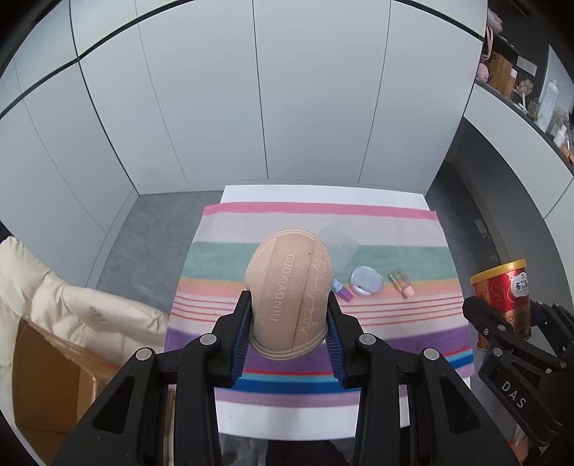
Say how far the small pink-capped bottle seen at (402, 283) is from the spot at pixel (242, 247). Use a full sentence.
The real-world distance between the small pink-capped bottle seen at (402, 283) and the spot at pixel (242, 247) is approximately 32.6 cm.

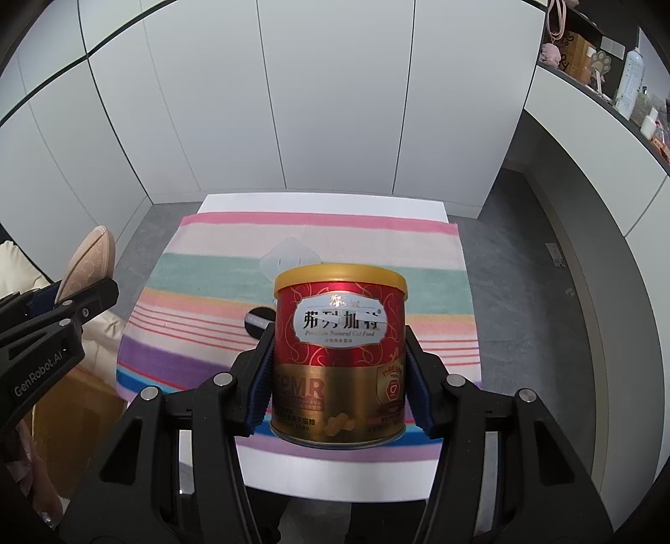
Say how far the spot at pixel (525, 238) is from the black puff seen at (257, 320). Use a full sentence.
The real-world distance between the spot at pixel (525, 238) and the black puff seen at (257, 320) is approximately 127.7 cm.

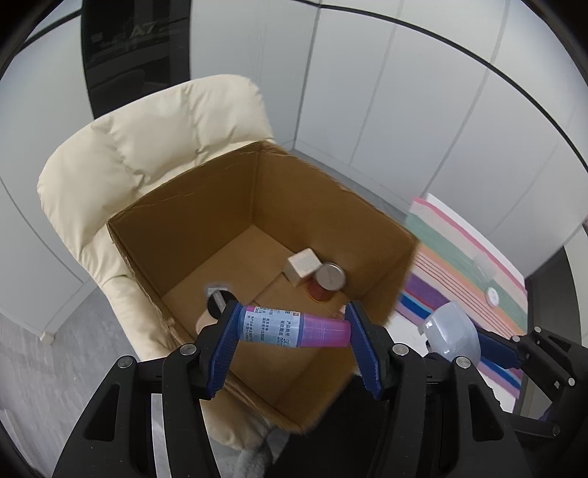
Say how far the cream chair seen at (146, 147) is from the box seen at (257, 235). Use a full sentence.
The real-world distance between the cream chair seen at (146, 147) and the box seen at (257, 235) is approximately 29.9 cm.

